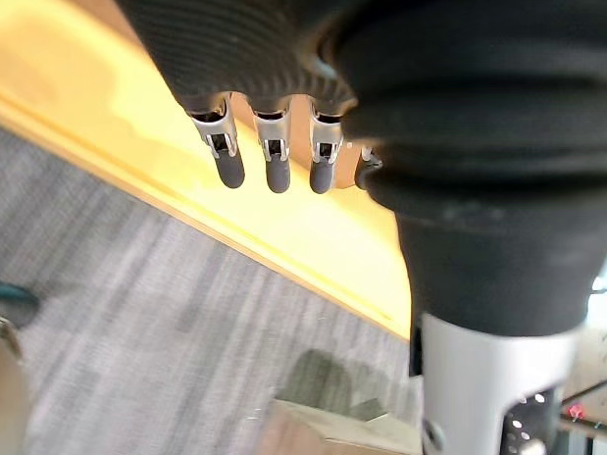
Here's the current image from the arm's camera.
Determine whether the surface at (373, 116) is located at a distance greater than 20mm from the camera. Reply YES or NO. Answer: YES
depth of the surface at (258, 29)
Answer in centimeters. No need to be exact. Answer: 7cm
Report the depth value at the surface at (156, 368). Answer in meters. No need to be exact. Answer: 0.52m
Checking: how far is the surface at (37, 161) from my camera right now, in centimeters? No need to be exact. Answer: 46cm
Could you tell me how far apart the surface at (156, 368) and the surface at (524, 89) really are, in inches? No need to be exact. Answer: 24in
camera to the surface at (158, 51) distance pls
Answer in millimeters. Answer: 77mm
